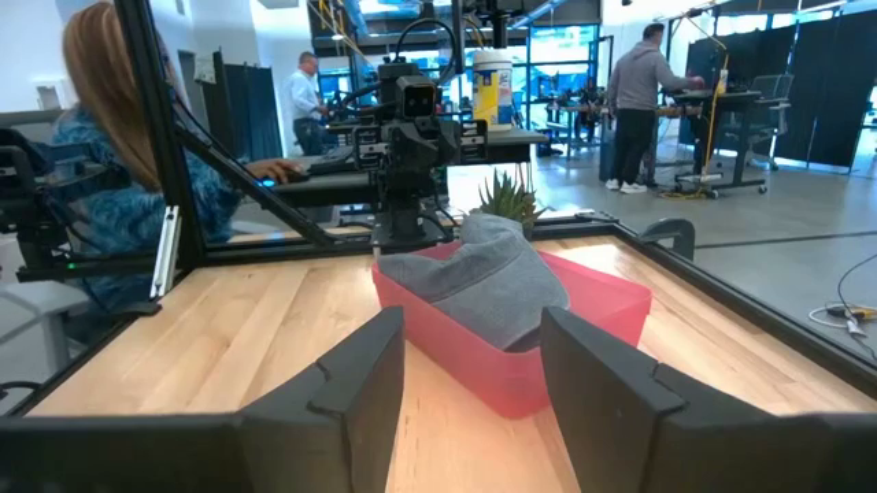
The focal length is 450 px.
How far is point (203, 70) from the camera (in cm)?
350.8
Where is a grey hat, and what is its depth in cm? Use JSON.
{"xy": [491, 286], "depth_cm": 42.6}
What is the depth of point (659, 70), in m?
3.52
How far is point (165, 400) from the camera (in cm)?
40.8
